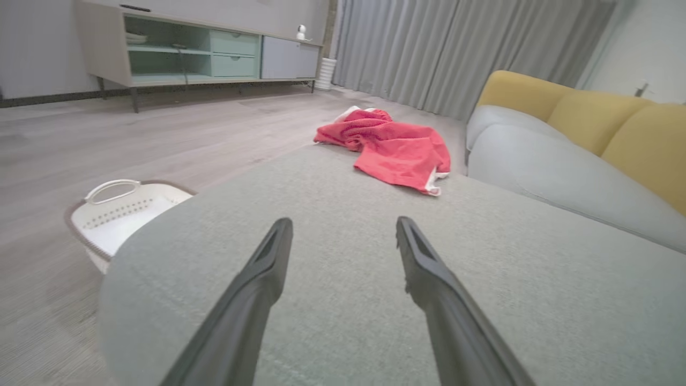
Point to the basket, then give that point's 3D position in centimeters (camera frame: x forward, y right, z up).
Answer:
(121, 212), at (63.6, -55.5, -1.8)

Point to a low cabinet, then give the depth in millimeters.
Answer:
(203, 50), 1701 millimeters

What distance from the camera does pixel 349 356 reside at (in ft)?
0.60

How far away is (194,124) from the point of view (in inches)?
58.47

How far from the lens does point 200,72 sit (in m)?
1.78

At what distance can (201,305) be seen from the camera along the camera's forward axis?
0.20 metres

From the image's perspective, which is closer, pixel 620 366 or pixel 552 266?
pixel 620 366

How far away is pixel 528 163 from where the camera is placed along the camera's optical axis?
776 mm

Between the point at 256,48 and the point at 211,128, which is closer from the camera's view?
the point at 211,128

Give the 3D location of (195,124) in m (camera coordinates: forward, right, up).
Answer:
(1.474, -0.843, 0.457)

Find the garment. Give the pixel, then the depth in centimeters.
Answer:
(394, 146), 45.5 centimeters

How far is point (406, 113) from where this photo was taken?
10.124 ft

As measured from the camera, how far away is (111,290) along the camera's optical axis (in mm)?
221

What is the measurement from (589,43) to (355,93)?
2702 mm

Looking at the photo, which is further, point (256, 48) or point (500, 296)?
point (256, 48)

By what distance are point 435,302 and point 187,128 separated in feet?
5.45

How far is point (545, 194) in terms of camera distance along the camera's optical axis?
2.046ft

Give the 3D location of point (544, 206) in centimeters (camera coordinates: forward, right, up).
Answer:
(43.6, 34.2, -0.3)

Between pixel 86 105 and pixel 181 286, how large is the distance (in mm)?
1941

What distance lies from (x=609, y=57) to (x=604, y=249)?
3.33 metres
